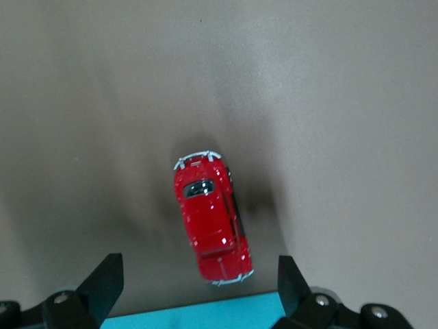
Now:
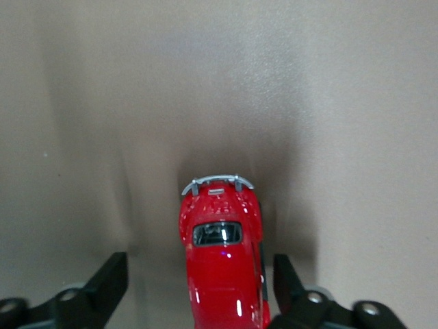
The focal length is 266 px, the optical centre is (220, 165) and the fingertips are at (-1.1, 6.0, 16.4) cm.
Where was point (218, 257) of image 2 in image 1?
[201, 204]
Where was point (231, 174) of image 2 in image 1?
[205, 150]
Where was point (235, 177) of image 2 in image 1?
[207, 152]
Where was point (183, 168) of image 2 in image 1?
[173, 152]
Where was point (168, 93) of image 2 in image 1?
[159, 97]
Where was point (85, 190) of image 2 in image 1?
[107, 179]
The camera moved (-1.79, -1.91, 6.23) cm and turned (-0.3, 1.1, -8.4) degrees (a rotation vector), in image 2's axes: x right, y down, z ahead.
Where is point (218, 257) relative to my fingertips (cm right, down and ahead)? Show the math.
Same point in image 1: (201, 204)
Lens distortion: small
Corrected for the turn = (201, 204) rotated by (0.3, -1.1, 8.4) degrees = (190, 199)
Disparity in y = 199 - 257 = -58 px
Pixels from centre = 199 - 165 = 34 px
Depth = (focal length × move down - pixels from centre × move ahead) / disparity = (266 × (-1.91) - 34 × 6.23) / (-58) = (-508.06 - 211.82) / (-58) = -719.88 / (-58) = 12.4 cm
Right of the camera = (x - centre x) × depth / focal length = (218 - 220) × 12.4 / 266 = -0.1 cm
Down from the camera = (y - centre y) × depth / focal length = (257 - 165) × 12.4 / 266 = 4.3 cm
From the fingertips = (right, down, depth) - fingertips = (-0.1, 4.3, 12.4) - (-1.1, 6.0, 16.4) = (1.0, -1.7, -4.0) cm
Between the fingers? no
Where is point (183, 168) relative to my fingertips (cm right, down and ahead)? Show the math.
Same point in image 1: (173, 152)
Lens distortion: small
Corrected for the turn = (173, 152) rotated by (0.3, -1.1, 8.4) degrees = (170, 143)
Disparity in y = 143 - 168 = -25 px
Pixels from centre = 143 - 165 = -22 px
Depth = (focal length × move down - pixels from centre × move ahead) / disparity = (266 × (-1.91) - (-22) × 6.23) / (-25) = (-508.06 - (-137.06)) / (-25) = -371 / (-25) = 14.8 cm
Right of the camera = (x - centre x) × depth / focal length = (183 - 220) × 14.8 / 266 = -2.1 cm
Down from the camera = (y - centre y) × depth / focal length = (168 - 165) × 14.8 / 266 = 0.2 cm
From the fingertips = (right, down, depth) - fingertips = (-2.1, 0.2, 14.8) - (-1.1, 6.0, 16.4) = (-1.0, -5.8, -1.6) cm
Between the fingers? no
